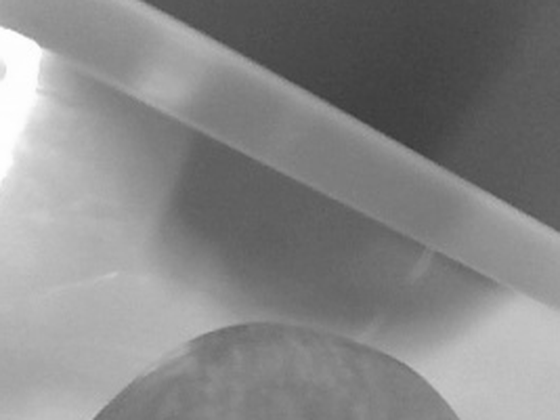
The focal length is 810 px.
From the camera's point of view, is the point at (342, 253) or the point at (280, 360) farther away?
point at (342, 253)
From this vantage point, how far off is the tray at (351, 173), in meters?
0.132
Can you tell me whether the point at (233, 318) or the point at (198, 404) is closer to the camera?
point at (198, 404)
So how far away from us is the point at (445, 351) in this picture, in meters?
0.198
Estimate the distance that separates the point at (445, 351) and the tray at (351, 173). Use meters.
0.083
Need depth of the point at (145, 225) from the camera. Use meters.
0.175
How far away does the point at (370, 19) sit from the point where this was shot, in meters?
0.151
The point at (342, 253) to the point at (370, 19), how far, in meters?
0.053
